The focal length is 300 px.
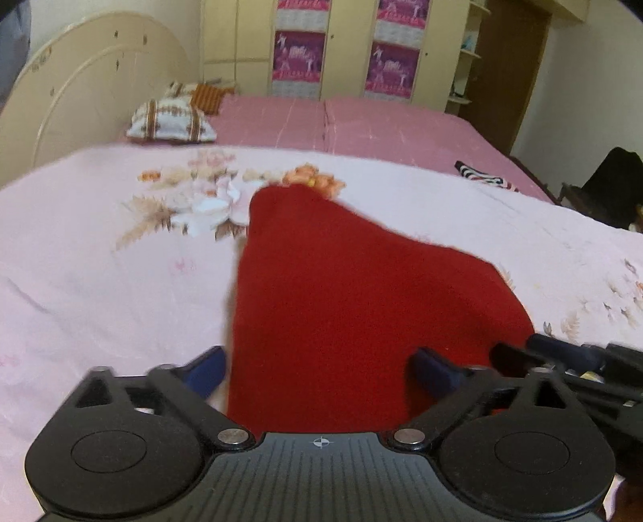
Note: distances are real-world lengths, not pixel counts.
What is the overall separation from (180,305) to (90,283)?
93 millimetres

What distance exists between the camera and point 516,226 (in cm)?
33.7

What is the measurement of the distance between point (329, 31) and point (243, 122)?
1.26 metres

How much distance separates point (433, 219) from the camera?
31.5cm

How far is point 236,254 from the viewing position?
0.791ft

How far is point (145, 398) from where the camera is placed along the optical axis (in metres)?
0.08

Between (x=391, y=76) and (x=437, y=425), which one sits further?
(x=391, y=76)

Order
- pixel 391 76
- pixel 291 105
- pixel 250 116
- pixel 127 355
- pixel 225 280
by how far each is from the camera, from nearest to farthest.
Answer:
pixel 127 355, pixel 225 280, pixel 250 116, pixel 291 105, pixel 391 76

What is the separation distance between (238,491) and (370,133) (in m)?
1.28

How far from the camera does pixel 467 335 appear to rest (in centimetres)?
14.6

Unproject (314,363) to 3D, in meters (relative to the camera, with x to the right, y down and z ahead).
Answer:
(-0.003, 0.036, 0.124)

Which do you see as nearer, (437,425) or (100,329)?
(437,425)

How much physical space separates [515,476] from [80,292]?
0.930ft

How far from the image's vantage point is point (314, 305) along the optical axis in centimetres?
14.1

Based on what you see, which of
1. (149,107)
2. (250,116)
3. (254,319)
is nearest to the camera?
(254,319)

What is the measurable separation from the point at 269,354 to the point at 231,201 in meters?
0.21

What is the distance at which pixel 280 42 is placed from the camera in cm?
176.3

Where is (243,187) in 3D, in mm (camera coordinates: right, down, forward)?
(-85, -100, 313)

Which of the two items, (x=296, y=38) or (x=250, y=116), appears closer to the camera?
(x=250, y=116)

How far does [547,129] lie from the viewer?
221.7 cm

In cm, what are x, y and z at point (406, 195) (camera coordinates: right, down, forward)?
(10.2, -10.0, 34.1)

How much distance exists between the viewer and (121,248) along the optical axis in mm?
228

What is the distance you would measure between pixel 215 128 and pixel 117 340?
1.34 meters
